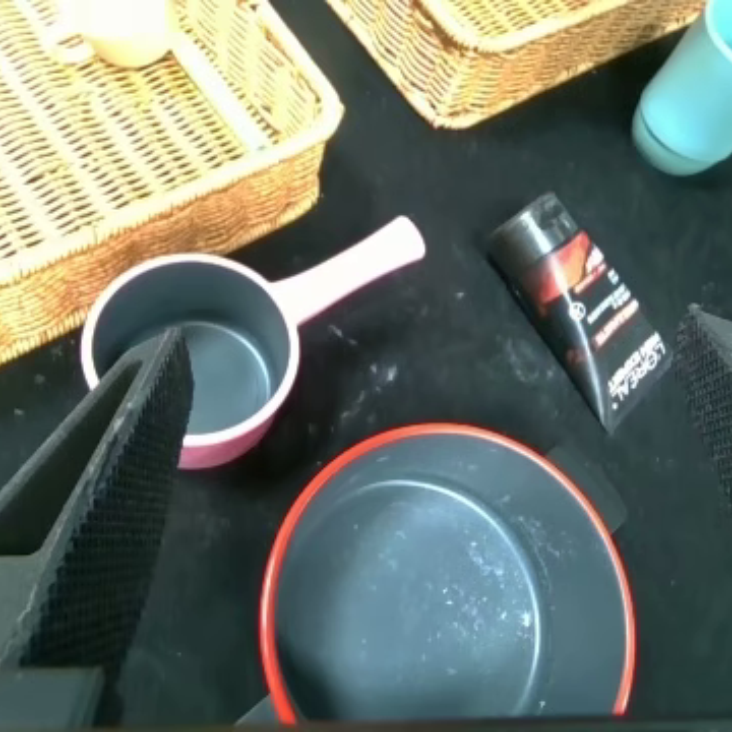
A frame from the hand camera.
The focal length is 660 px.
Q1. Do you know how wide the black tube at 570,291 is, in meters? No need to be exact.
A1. 0.06 m

